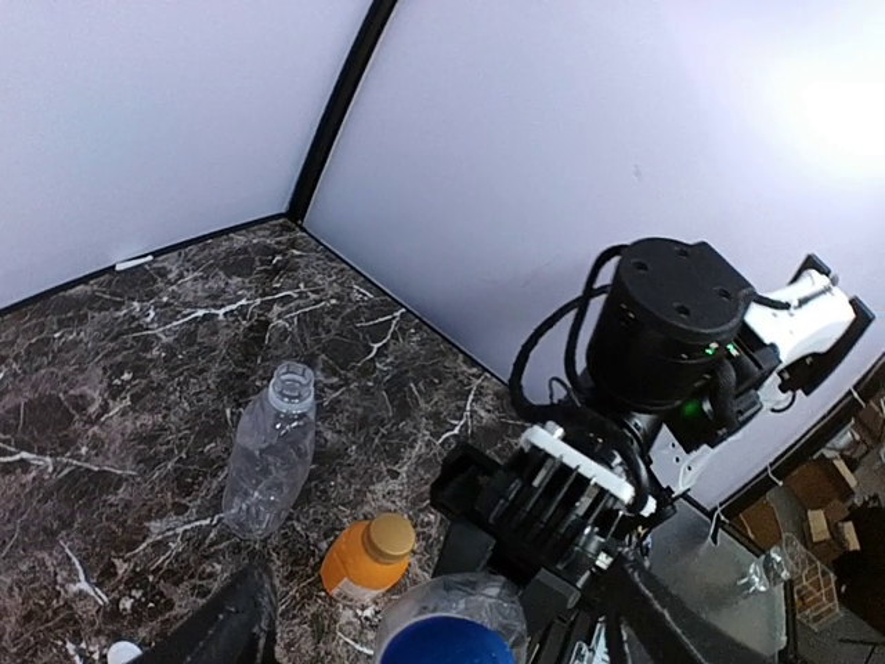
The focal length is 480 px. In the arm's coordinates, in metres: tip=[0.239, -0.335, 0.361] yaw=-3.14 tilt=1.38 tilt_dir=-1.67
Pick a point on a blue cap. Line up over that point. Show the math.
Blue cap: pixel (440, 639)
Going straight down, the gripper lands at: (426, 598)
Offset right in the picture ≈ 0.002 m
Offset up in the picture ≈ -0.010 m
Picture right, in the arm's axes = (cos(yaw), sin(yaw)) = (cos(-3.14), sin(-3.14)) = (-1.000, -0.002)
Picture up, in the arm's axes = (-sin(yaw), cos(yaw)) = (0.002, -1.000)
Move = offset right * picture right + offset up * picture up = 0.002 * (-1.000, -0.002) + (-0.010) * (0.002, -1.000) = (-0.002, 0.010) m
Target = tip + move = (0.239, -0.335) + (-0.002, 0.010) = (0.237, -0.325) m
Length of the move = sqrt((-0.002)^2 + 0.010^2) = 0.010 m
Lined up before the move (within 0.02 m)? 0.010 < 0.02, so yes
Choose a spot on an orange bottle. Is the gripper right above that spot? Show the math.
Orange bottle: pixel (367, 559)
Going straight down, the gripper lands at: (426, 598)
Offset right in the picture ≈ 0.058 m (measured in the arm's xy plane; from this camera angle, the point appears left of the landing spot)
Offset up in the picture ≈ 0.130 m
Picture right, in the arm's axes = (cos(yaw), sin(yaw)) = (cos(-3.14), sin(-3.14)) = (-1.000, -0.002)
Picture up, in the arm's axes = (-sin(yaw), cos(yaw)) = (0.002, -1.000)
Move = offset right * picture right + offset up * picture up = 0.058 * (-1.000, -0.002) + 0.130 * (0.002, -1.000) = (-0.058, -0.130) m
Target = tip + move = (0.239, -0.335) + (-0.058, -0.130) = (0.181, -0.465) m
Length of the move = sqrt((-0.058)^2 + (-0.130)^2) = 0.142 m
Lined up (within 0.02 m)? 0.142 >= 0.02, so no
